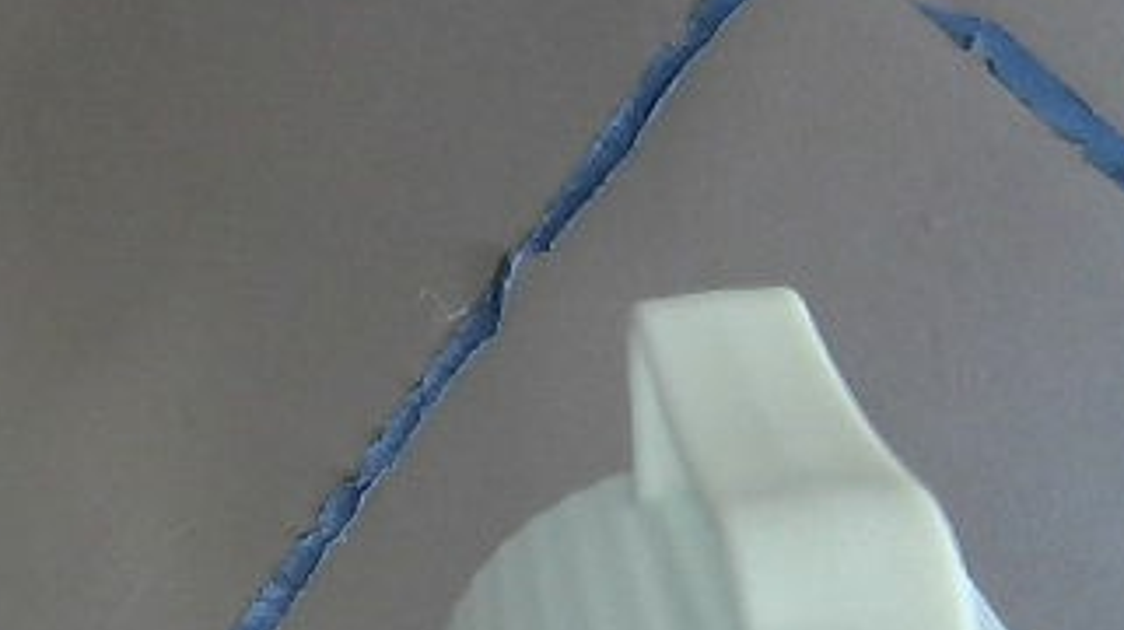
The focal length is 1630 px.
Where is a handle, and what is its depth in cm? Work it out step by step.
Pixel: (852, 603)
Opposite edges: (735, 607), (950, 533)
Apparent span = √((950 - 735)² + (607 - 533)²) = 227 px
Actual span ≈ 2.3 cm
Distance = focal length × actual span / apparent span = 1630 × 2.3 / 227 = 16.5 cm
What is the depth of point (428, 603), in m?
0.397
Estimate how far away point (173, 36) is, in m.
0.348
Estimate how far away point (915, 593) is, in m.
0.158
